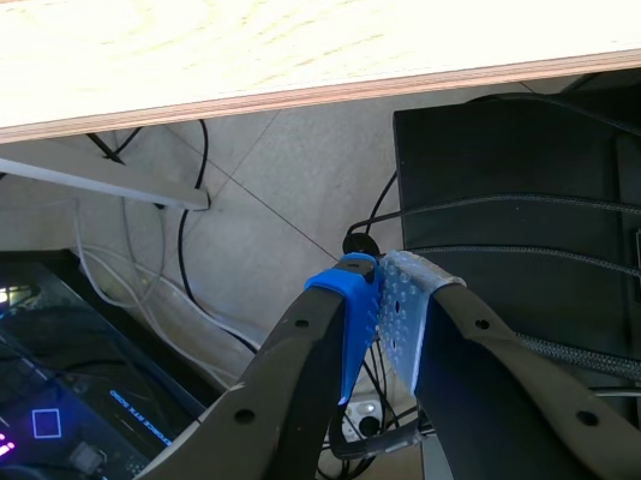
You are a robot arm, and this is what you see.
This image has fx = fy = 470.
whats closer to the camera the spot at (x=151, y=222) or the spot at (x=256, y=95)
Answer in a sentence. The spot at (x=256, y=95) is the nearer one.
Give me the depth of the spot at (x=465, y=60). Roughly is fine. Tell me briefly. Looks like 13cm.
hey which is further back, the spot at (x=394, y=475) or the spot at (x=276, y=40)
Tell me briefly. Looks like the spot at (x=394, y=475).
How far off is the spot at (x=437, y=171) from whoever took this picture? Roughly is fine. Tell me briefly. Close to 36cm.
How far back from the lens is the spot at (x=130, y=4)? Roughly is fine. Tell me briefly. Approximately 14cm.
